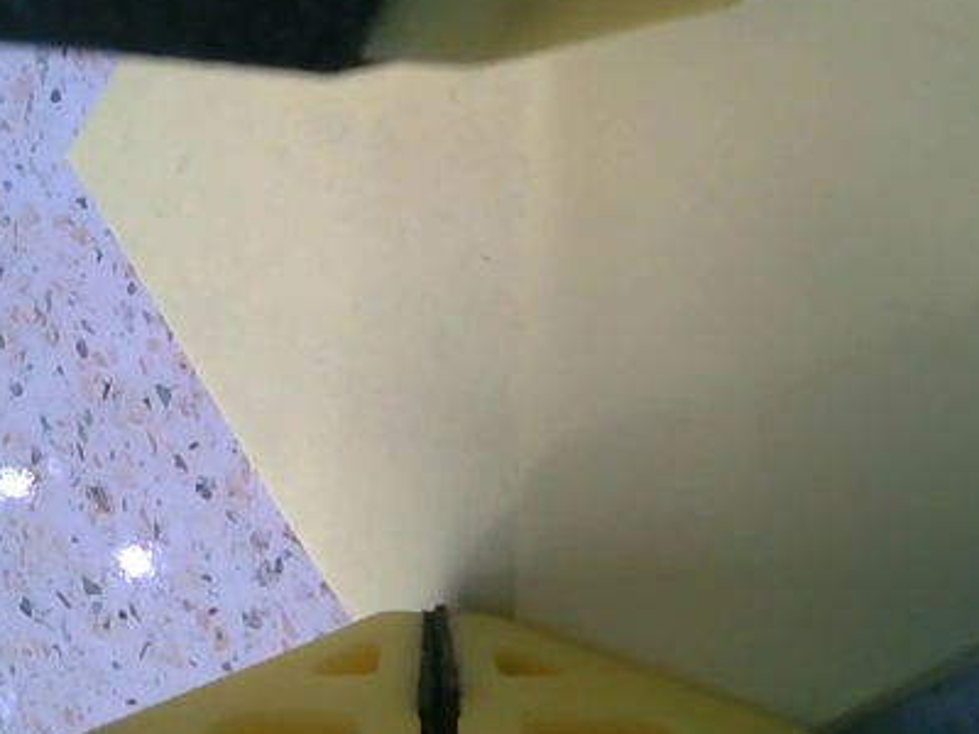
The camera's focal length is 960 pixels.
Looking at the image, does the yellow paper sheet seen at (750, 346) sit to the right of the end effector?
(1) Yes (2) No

1

